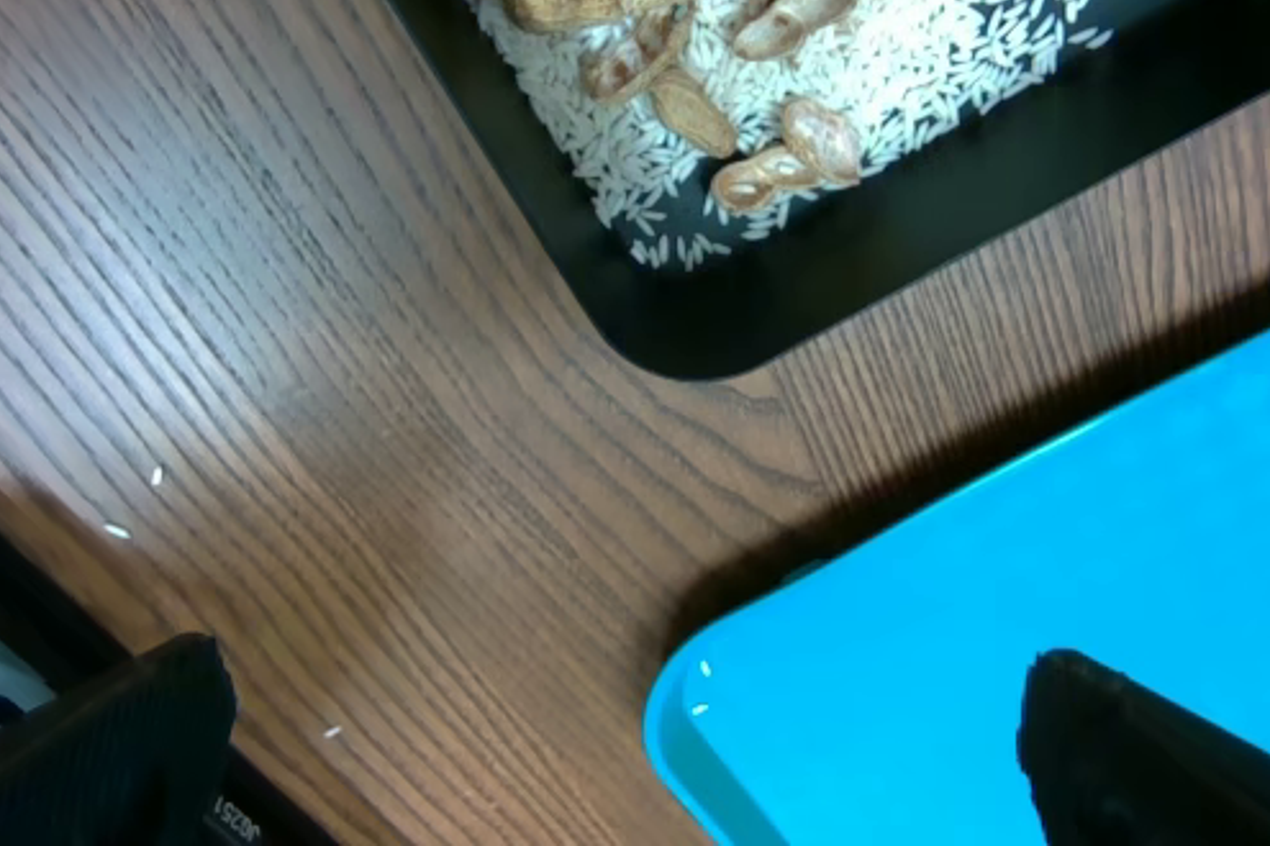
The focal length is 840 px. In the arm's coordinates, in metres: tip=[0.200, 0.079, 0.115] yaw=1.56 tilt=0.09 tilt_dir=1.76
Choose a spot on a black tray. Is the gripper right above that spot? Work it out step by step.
Black tray: at (1227, 26)
Going straight down, the gripper lands at: (582, 313)
Offset right in the image ≈ 0.133 m
Offset up in the image ≈ 0.067 m
Image right, in the arm's axes = (cos(yaw), sin(yaw)) = (cos(1.56), sin(1.56)) = (0.011, 1.000)
Image up, in the arm's axes = (-sin(yaw), cos(yaw)) = (-1.000, 0.011)
Move = offset right × image right + offset up × image up = 0.133 × (0.011, 1.000) + 0.067 × (-1.000, 0.011) = (-0.066, 0.134) m
Goal = tip + move = (0.200, 0.079) + (-0.066, 0.134) = (0.134, 0.213) m
Length of the move = √((-0.066)² + 0.134²) = 0.149 m
Lined up (within 0.02 m)? 0.149 ≥ 0.02, so no
